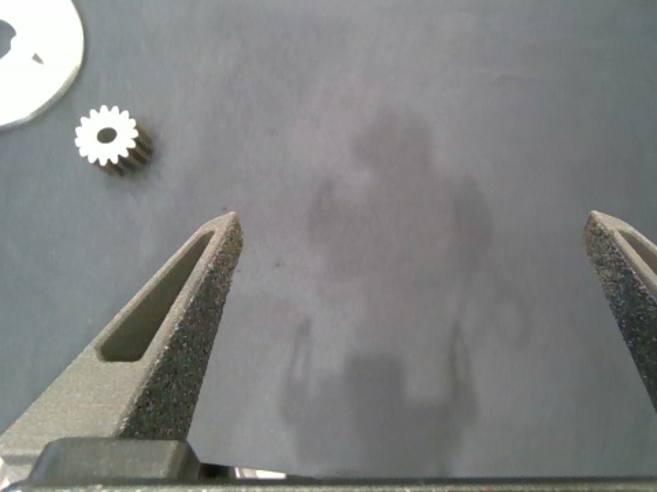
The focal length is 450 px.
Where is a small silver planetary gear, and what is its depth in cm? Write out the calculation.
Position in the image: (114, 144)
Opposite edges: (89, 161), (136, 122)
Span in pixels = √((136 - 89)² + (161 - 122)²) = 61 px
Physical span ≈ 4.0 cm
Depth = focal length · physical span / span in pixels = 450 · 4.0 / 61 = 29.5 cm
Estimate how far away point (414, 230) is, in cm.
32.4
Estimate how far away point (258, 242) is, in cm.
31.9
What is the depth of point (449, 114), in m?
0.344
